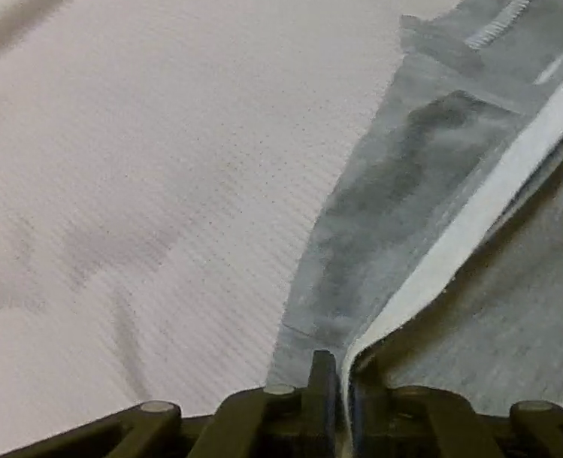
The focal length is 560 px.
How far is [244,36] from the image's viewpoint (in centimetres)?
23.8

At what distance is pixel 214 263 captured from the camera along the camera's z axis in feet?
0.711

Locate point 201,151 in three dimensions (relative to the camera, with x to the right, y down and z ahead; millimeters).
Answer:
(-33, -31, 227)

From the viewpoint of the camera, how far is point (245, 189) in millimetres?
221

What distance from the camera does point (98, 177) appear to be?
0.232 meters

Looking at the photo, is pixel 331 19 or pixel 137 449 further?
pixel 331 19

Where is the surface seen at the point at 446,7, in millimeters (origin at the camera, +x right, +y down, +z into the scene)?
(71, -99, 231)

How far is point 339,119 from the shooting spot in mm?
223

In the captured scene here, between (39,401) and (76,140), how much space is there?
0.369 ft

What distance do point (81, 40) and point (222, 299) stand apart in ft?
0.469

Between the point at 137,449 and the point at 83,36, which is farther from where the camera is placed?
the point at 83,36

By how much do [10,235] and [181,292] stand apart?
8.7 cm

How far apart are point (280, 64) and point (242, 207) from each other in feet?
0.209

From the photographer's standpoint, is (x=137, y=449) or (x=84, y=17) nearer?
(x=137, y=449)

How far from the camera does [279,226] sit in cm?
21.6

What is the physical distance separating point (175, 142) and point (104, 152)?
0.033 metres

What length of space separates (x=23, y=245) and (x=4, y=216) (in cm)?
1.9

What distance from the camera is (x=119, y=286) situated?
0.220 metres

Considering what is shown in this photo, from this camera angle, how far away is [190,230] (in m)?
0.221

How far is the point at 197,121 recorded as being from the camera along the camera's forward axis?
23.1cm

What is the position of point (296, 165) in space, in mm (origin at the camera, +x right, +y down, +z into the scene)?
(6, -25, 221)
